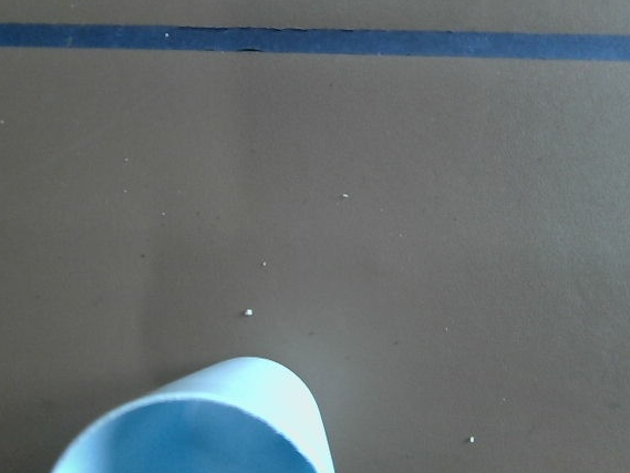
I'd like the distance from the camera to the spot at pixel [380, 204]. about 20.5 cm
Guess how far the spot at pixel [48, 470] is from the lens. about 21.3 cm
Range to the spot at pixel [47, 366]? about 21.3 cm
Please determine how far apart the spot at pixel [380, 204] and the spot at pixel [107, 225] are. about 11.2 cm
How far back from the lens is the spot at pixel [507, 26]? about 20.1 cm
Find the depth of the spot at pixel [107, 225]. about 21.1 cm
Please tell me the depth of the spot at pixel [271, 257] as seen from the camera. about 20.7 cm
Please compute the straight-line distance between the spot at pixel [48, 470] and the spot at pixel [514, 137]. about 23.3 cm
